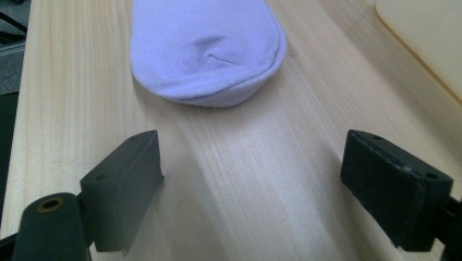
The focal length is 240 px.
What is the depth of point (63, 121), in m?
0.12
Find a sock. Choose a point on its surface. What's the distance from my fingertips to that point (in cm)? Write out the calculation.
Where the fingertips would meet: pixel (249, 148), depth ≈ 11.2 cm
Sock: pixel (209, 45), depth ≈ 11.8 cm
Ahead = object depth - fingertip depth = 11.8 - 11.2 = 0.6 cm
Right of the fingertips ≈ -1.9 cm
Down from the fingertips ≈ -5.1 cm
Straight-line distance = √(ahead² + right² + down²) = √(0.6² + (-1.9)² + (-5.1)²) = 5.5 cm
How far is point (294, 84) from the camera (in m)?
0.13
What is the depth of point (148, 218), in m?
0.10
